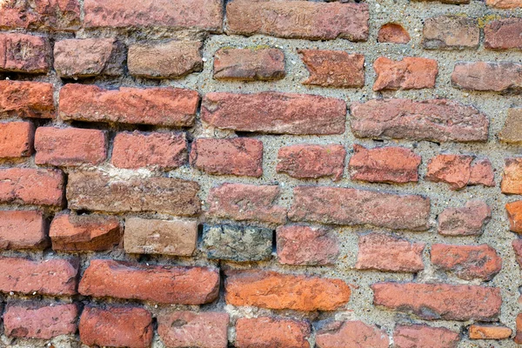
Operator: Would you mind estimating how wide the red brick at [274, 113] is?
Robot: 220 millimeters
